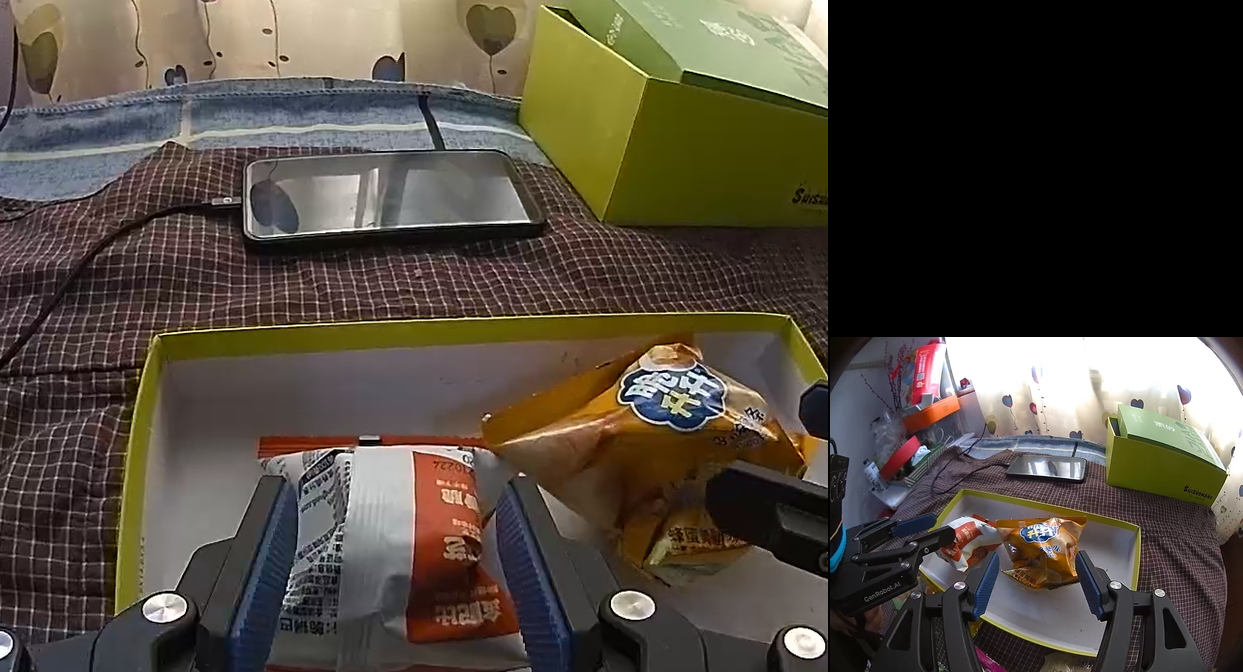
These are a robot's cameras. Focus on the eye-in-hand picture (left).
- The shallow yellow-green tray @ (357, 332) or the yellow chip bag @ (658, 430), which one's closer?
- The yellow chip bag.
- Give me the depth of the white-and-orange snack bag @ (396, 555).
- 12.4cm.
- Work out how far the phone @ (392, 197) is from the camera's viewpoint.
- 31.6cm.
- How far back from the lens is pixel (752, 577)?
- 18.9cm.
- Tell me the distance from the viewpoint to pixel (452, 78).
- 52.3cm.
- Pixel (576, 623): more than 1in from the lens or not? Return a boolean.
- True
